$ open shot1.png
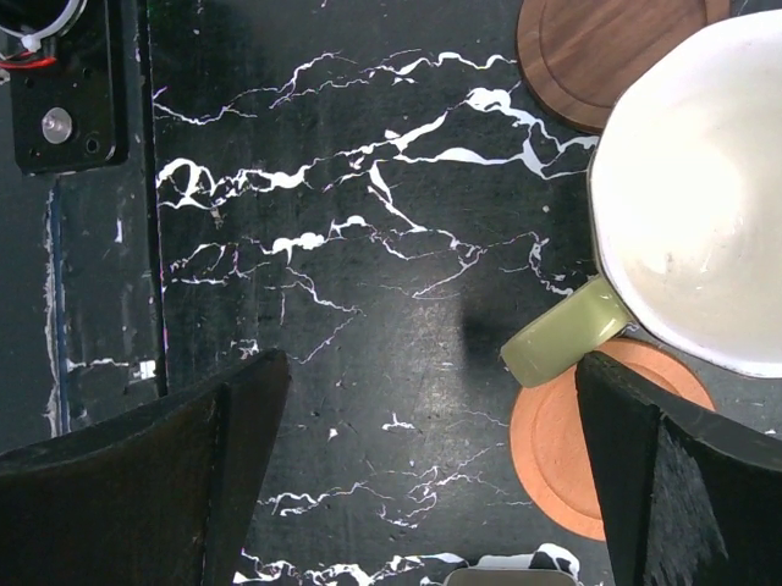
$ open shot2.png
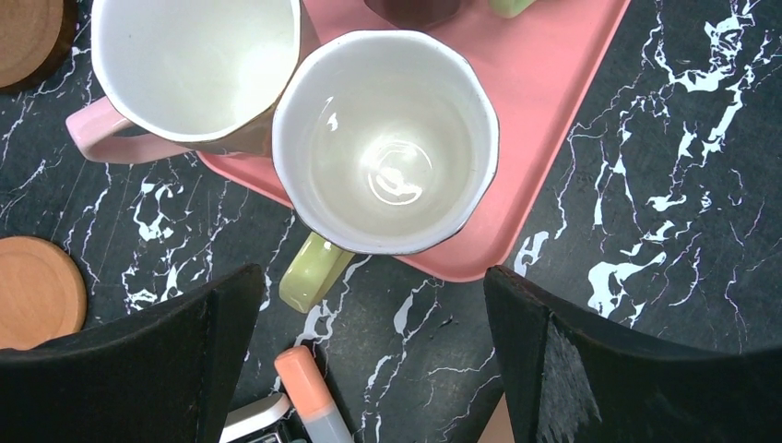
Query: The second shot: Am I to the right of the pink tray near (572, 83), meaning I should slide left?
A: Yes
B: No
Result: B
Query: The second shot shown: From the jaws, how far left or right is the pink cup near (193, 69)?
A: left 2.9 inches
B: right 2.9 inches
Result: A
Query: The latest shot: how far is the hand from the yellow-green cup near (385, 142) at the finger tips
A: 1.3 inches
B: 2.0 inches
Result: B
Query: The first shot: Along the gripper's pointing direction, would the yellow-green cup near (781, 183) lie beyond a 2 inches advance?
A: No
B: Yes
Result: A
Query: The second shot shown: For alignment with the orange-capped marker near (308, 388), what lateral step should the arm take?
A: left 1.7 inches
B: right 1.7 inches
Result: A
